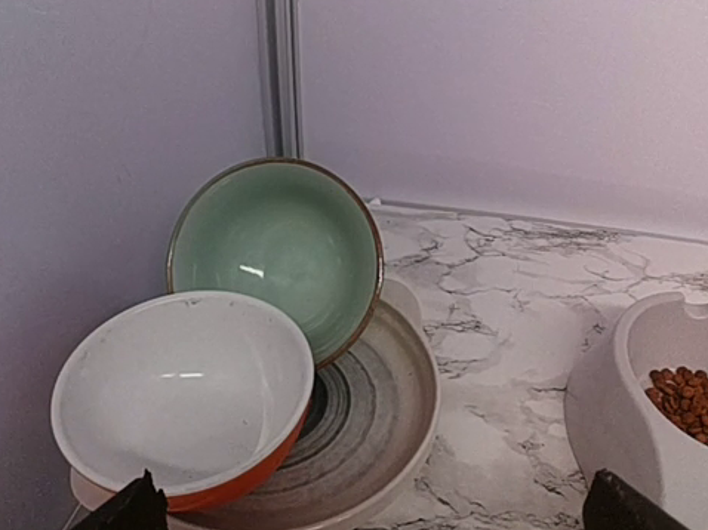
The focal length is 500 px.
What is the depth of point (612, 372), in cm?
22.2
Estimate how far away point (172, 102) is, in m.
0.318
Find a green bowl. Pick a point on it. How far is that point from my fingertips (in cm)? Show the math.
Where the fingertips would meet: pixel (373, 510), depth ≈ 9.3 cm
Green bowl: pixel (279, 233), depth ≈ 28.9 cm
Ahead = object depth − fingertip depth = 28.9 − 9.3 = 19.6 cm
Right of the fingertips ≈ -5.4 cm
Down from the fingertips ≈ -6.4 cm
Straight-line distance = √(ahead² + right² + down²) = √(19.6² + (-5.4)² + (-6.4)²) = 21.3 cm
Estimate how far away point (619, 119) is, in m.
0.411
